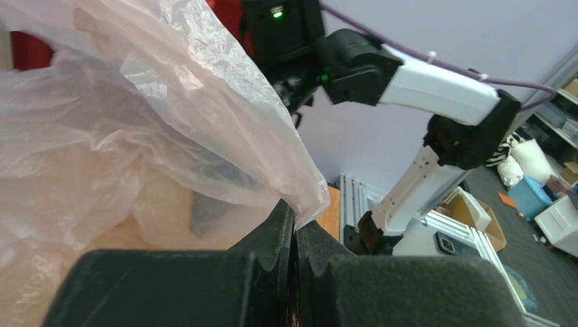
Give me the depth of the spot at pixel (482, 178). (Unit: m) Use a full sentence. The distance between the camera and the spot at pixel (482, 178) comes out to 3.72 metres.
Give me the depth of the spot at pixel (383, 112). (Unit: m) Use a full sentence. The distance between the camera and the spot at pixel (383, 112) comes out to 0.80 metres.
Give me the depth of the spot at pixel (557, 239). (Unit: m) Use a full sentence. The distance between the camera and the spot at pixel (557, 239) comes out to 2.95 metres.
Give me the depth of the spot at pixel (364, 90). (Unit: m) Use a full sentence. The distance between the camera and the spot at pixel (364, 90) comes out to 0.31 metres.
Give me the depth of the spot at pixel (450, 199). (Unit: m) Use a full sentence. The distance between the camera and the spot at pixel (450, 199) comes out to 2.08 metres.
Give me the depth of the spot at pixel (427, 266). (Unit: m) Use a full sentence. The distance between the camera and the spot at pixel (427, 266) comes out to 0.03 metres.
